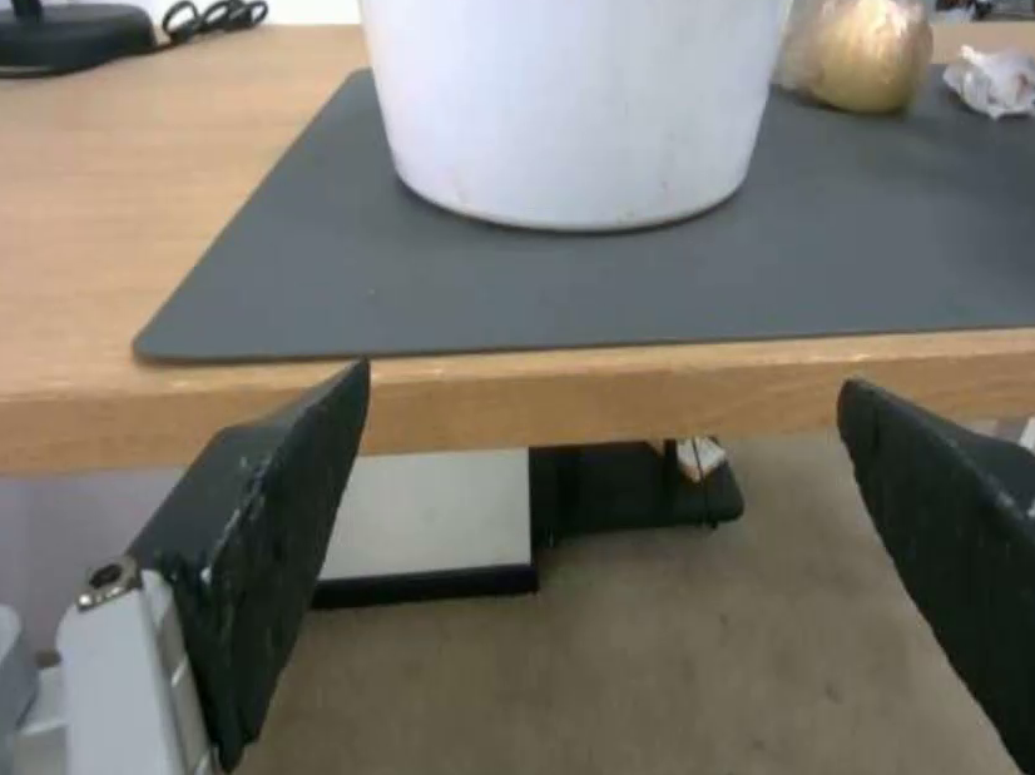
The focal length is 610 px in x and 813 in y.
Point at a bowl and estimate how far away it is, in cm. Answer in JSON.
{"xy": [579, 83], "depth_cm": 23.2}
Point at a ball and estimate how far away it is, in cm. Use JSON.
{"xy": [857, 39], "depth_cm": 41.0}
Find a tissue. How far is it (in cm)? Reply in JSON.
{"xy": [1008, 78], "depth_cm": 43.7}
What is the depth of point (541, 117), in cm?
23.9
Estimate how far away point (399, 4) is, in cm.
23.8
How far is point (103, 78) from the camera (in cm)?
50.3
